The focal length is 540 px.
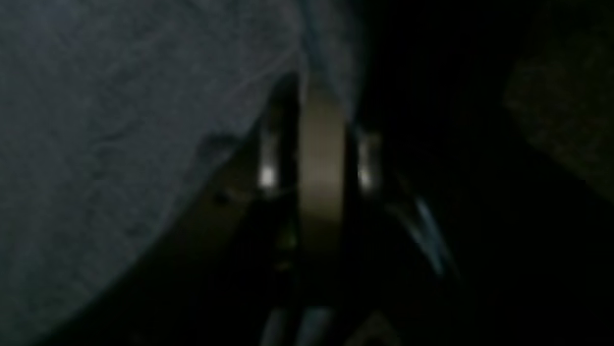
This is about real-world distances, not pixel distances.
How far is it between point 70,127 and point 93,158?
0.66 inches

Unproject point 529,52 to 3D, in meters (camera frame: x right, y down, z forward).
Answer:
(0.039, -0.021, 0.092)

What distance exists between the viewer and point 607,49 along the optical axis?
0.084 metres

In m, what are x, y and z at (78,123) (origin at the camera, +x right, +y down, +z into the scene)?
(-0.079, -0.017, 0.190)

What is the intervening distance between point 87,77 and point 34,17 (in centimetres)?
4.0

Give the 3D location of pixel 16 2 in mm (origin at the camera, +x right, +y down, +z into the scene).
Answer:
(-109, -64, 206)

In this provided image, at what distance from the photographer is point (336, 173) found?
0.089 metres

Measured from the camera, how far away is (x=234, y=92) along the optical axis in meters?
0.140

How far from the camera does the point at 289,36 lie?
0.124m

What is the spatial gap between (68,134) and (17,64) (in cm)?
4.3

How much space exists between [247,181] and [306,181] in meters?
0.010

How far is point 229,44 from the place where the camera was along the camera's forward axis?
139 millimetres

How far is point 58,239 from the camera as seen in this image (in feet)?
0.687

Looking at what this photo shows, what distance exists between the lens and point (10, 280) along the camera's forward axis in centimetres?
24.2

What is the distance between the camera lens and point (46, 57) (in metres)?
0.198

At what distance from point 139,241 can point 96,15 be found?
0.242 ft

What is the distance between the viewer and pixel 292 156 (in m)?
0.090
